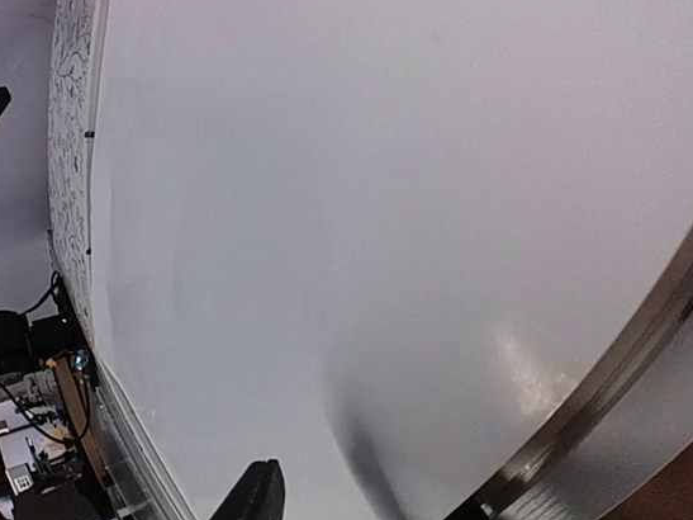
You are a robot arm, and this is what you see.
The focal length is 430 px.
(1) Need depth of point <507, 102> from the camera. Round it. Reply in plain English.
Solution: Point <507, 102> sits about 3 in away.
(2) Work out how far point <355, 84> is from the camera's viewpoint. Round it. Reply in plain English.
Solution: The camera is 4 in from point <355, 84>.
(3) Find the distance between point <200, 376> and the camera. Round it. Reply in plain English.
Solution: Depth: 8 in.
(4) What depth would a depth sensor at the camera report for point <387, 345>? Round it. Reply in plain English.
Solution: That's 4 in.
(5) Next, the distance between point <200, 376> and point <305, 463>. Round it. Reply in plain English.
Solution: 3 in
